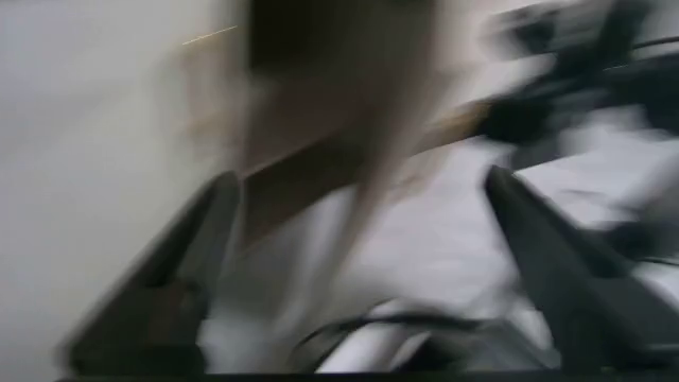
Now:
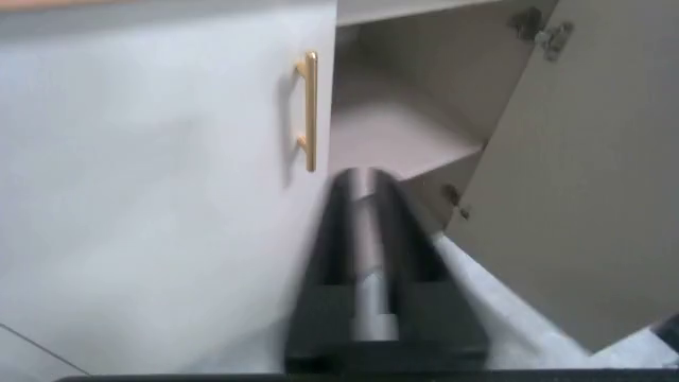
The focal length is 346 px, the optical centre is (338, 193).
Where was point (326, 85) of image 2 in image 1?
[234, 51]
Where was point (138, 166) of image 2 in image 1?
[12, 164]
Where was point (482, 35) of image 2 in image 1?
out of view
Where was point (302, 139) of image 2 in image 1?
[212, 110]
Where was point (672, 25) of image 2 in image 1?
out of view
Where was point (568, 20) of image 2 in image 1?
out of view
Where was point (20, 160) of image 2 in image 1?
out of view
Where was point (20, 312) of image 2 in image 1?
out of view
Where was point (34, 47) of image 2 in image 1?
out of view
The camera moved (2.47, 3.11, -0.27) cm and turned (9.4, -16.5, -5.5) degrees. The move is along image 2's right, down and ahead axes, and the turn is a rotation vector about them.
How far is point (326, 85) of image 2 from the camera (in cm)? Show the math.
Same point in image 1: (234, 51)
Lens distortion: small
With the camera's turn undone = (234, 51) rotated by (-9.4, 16.5, 5.5) degrees = (349, 114)
Disparity in y = 114 − 85 = 29 px
Pixels from centre = 114 − 193 = -79 px
Depth = (focal length × move down − pixels from centre × move ahead) / disparity = (346 × 3.11 − (-79) × (-0.27)) / 29 = (1076.06 − 21.33) / 29 = 1054.73 / 29 = 36.4 cm
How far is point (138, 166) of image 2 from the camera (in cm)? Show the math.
Same point in image 1: (12, 164)
Lens distortion: small
With the camera's turn undone = (12, 164) rotated by (-9.4, 16.5, 5.5) degrees = (165, 200)
Disparity in y = 200 − 166 = 34 px
Pixels from centre = 200 − 193 = 7 px
Depth = (focal length × move down − pixels from centre × move ahead) / disparity = (346 × 3.11 − 7 × (-0.27)) / 34 = (1076.06 − (-1.89)) / 34 = 1077.95 / 34 = 31.7 cm
